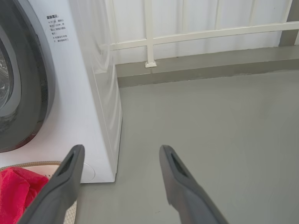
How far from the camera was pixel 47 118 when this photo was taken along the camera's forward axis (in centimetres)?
43.1

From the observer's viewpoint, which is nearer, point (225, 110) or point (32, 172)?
point (32, 172)

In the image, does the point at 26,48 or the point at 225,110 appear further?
the point at 225,110

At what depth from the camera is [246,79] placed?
1.263m

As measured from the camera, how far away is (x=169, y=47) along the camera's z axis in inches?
59.16

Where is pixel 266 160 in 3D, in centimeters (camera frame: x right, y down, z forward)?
(39.0, 16.6, 70.0)

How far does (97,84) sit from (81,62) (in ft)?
0.307

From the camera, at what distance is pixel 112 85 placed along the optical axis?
2.423 feet

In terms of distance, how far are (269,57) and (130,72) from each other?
854 mm

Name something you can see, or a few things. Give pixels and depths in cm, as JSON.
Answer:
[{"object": "white railing", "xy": [216, 31], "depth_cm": 134.4}]

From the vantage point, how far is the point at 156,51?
150.9 centimetres

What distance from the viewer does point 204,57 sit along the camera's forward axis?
4.805 feet

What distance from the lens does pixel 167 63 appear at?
1435mm

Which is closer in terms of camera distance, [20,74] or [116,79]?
[20,74]

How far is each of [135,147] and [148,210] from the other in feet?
0.966

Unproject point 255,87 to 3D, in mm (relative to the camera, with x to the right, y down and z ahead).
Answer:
(562, -127, 1161)

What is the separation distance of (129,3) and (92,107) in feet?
3.461

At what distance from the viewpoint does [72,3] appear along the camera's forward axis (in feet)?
1.163
